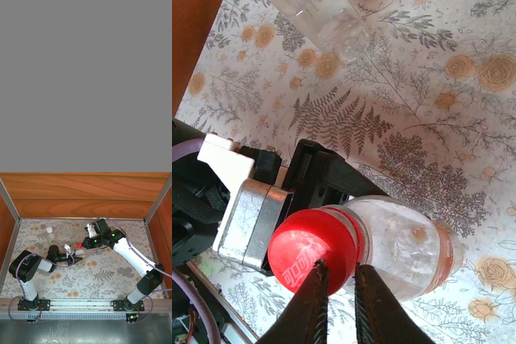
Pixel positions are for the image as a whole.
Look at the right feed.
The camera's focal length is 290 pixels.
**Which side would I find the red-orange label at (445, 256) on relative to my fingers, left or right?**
Right.

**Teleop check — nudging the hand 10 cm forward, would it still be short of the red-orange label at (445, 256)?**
No.

